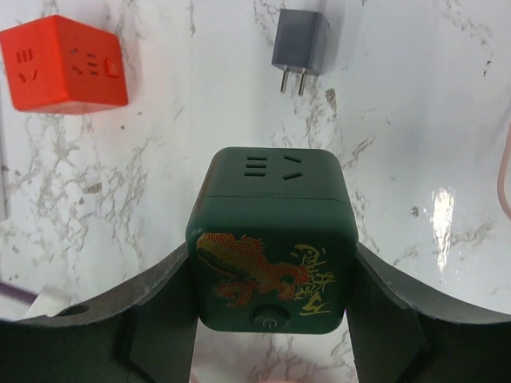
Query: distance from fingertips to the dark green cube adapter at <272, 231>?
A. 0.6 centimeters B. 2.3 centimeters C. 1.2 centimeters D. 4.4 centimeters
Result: D.
